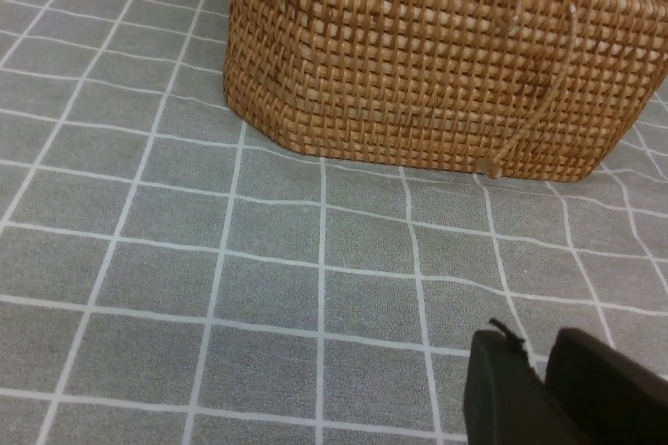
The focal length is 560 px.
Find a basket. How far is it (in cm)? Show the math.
Location: (440, 80)
Endpoints: (223, 90), (655, 90)
Span in the image = 655 − 223 = 432 px
Physical span ≈ 25.1 cm
Distance from the camera = focal length × physical span / span in the image = 560 × 25.1 / 432 = 32.5 cm
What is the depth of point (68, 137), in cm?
30.5
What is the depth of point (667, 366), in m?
0.27
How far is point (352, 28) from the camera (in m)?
0.28
